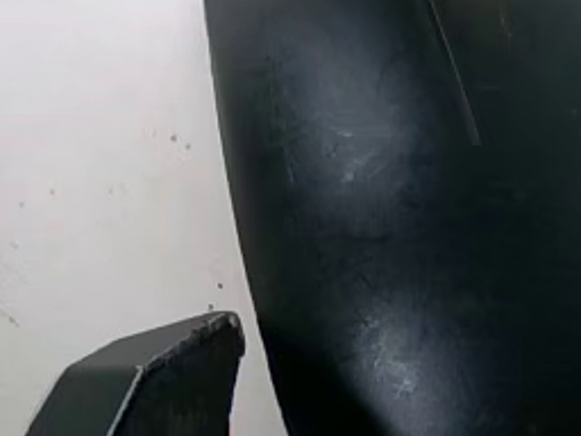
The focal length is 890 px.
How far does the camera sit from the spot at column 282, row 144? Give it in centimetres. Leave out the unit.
11.1

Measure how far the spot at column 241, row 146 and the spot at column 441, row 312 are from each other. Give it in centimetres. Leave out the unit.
3.8

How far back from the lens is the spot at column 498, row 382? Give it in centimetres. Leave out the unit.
8.7

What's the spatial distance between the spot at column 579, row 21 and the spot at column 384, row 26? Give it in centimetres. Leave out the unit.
2.5

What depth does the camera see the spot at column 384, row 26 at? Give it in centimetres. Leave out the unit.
11.0

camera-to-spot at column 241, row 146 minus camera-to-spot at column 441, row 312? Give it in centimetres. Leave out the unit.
2.5

